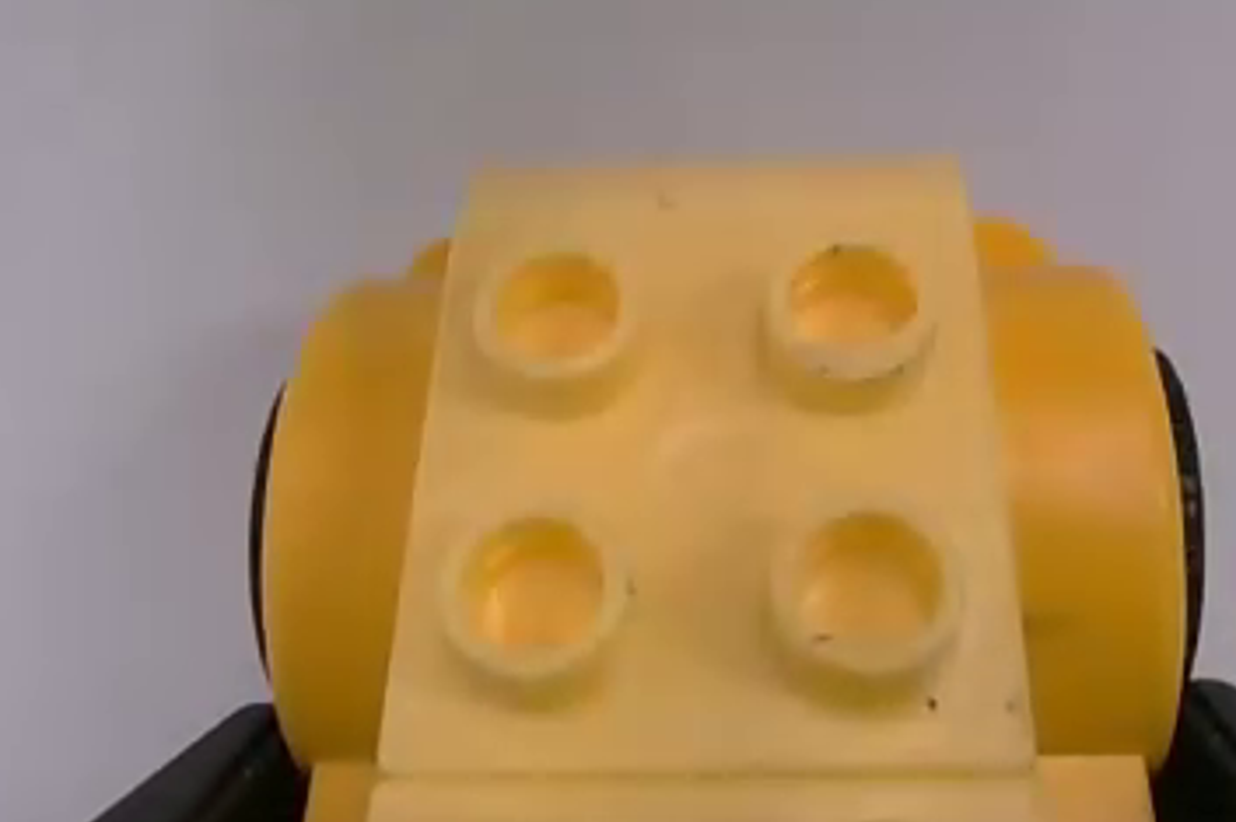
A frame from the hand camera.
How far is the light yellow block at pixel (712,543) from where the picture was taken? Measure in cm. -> 7.0
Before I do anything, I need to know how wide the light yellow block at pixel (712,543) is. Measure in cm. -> 3.1
